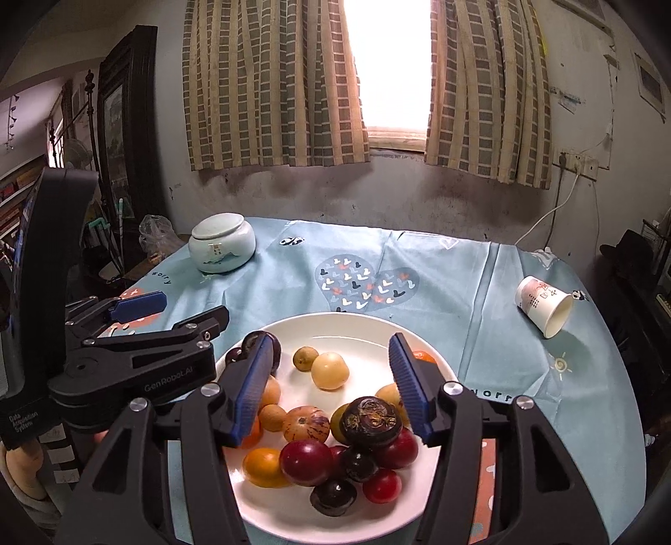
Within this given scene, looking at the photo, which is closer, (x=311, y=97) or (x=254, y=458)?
(x=254, y=458)

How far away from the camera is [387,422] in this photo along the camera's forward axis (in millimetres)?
162

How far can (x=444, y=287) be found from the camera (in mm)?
371

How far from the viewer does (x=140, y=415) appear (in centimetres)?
5.5

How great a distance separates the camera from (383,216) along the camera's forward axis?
1.021 metres

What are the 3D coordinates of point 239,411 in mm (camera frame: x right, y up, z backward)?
(-30, -45, -71)

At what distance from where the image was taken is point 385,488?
13.9cm

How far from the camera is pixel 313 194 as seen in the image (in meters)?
1.066

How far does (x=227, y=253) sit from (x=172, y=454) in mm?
344

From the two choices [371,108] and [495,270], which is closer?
[495,270]

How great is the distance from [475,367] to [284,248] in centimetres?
39.8

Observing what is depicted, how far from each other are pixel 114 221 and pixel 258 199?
1138 mm

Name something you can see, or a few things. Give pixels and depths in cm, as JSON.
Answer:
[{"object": "lidded ceramic jar", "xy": [221, 242], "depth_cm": 42.9}, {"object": "red fruit", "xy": [306, 461], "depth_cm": 14.2}, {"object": "paper cup", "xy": [544, 306], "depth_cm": 26.2}, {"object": "wrinkled dark fruit", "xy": [370, 420], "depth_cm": 16.2}, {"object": "white plate", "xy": [336, 331], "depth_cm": 30.7}]

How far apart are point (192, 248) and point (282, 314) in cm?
23.8

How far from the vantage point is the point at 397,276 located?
1.361 ft

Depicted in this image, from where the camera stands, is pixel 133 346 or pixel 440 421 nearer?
pixel 440 421

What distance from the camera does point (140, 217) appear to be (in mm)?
1227

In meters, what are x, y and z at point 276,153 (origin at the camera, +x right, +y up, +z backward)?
(-0.210, 0.455, -0.883)
